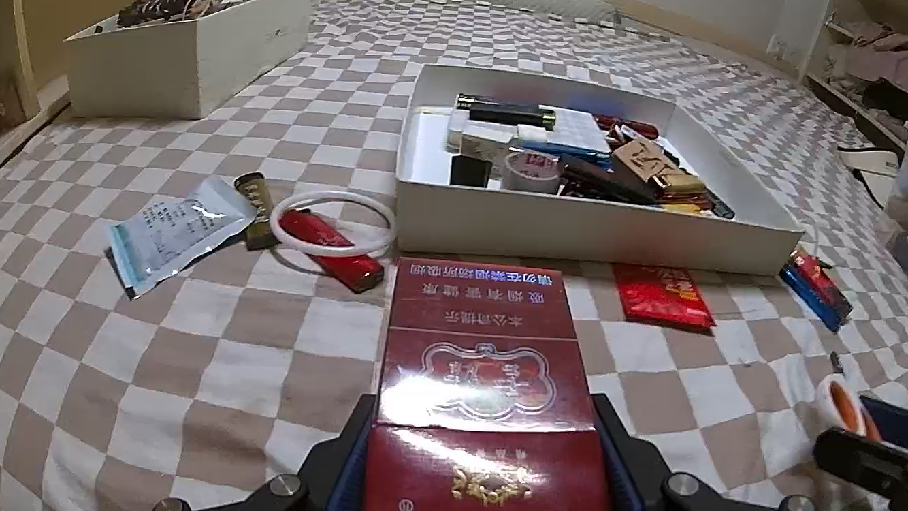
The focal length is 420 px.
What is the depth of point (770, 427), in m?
0.180
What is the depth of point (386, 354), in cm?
10.7
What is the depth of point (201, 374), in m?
0.157
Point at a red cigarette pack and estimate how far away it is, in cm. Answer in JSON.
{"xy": [482, 449], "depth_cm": 9.0}
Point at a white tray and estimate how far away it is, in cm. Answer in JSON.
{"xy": [444, 219], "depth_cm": 23.5}
